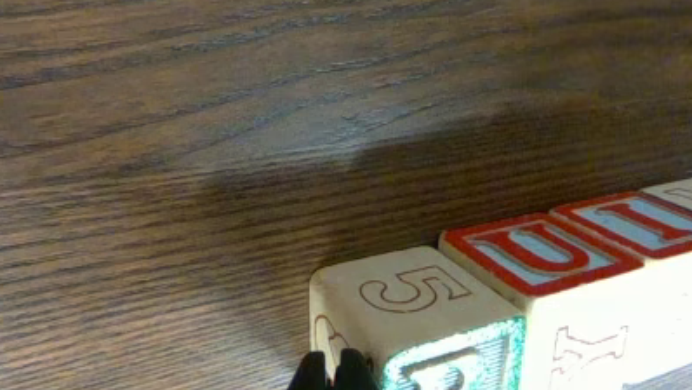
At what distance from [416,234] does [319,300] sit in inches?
1.09

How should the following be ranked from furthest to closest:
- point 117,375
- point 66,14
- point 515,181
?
point 515,181 > point 117,375 > point 66,14

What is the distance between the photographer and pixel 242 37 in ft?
0.31

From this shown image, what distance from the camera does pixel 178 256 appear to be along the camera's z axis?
0.334ft

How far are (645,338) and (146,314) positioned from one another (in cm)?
10.1

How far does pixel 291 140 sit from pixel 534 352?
0.06 metres

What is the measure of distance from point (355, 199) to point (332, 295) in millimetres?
20

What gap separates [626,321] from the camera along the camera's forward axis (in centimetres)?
11.4

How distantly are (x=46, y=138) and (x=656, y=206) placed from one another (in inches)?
5.22

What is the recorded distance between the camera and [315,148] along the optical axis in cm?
10.7

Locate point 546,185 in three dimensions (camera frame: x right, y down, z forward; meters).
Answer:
(0.048, -0.002, 0.136)

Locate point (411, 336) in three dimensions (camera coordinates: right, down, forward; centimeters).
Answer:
(1.1, 2.3, 9.3)

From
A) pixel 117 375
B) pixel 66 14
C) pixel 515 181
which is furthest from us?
pixel 515 181

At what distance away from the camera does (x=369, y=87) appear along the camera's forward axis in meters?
0.11

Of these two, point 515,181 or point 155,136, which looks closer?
point 155,136

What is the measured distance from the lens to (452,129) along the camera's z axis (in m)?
0.12

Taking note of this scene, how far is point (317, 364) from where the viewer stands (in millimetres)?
87

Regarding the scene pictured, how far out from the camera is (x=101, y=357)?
0.332 ft

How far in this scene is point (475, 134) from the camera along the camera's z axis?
12.2 cm

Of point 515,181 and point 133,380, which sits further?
point 515,181

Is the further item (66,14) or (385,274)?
(385,274)

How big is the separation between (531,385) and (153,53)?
89mm

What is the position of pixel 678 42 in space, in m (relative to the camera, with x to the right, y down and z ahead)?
(0.084, -0.038, 0.141)
